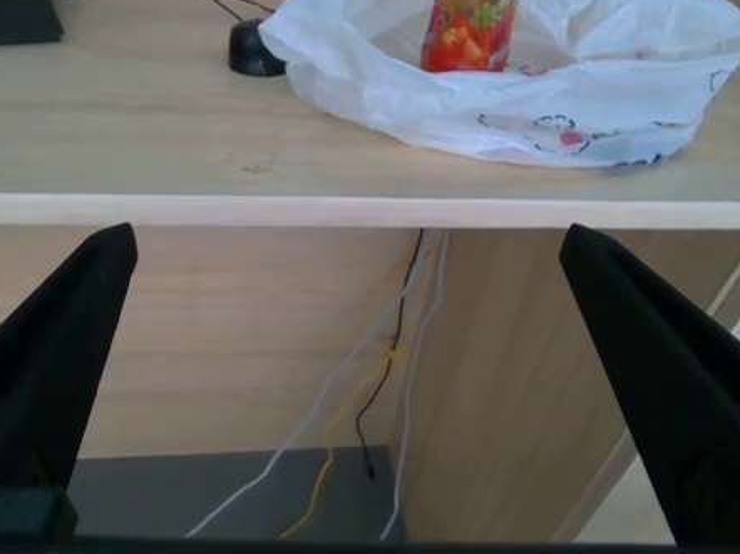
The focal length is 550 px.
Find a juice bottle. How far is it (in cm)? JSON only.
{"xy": [474, 9], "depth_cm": 38.3}
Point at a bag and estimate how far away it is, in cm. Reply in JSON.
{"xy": [632, 44], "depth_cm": 39.8}
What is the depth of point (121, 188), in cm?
29.3
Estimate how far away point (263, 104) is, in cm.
38.5
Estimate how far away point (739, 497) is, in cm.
7.7
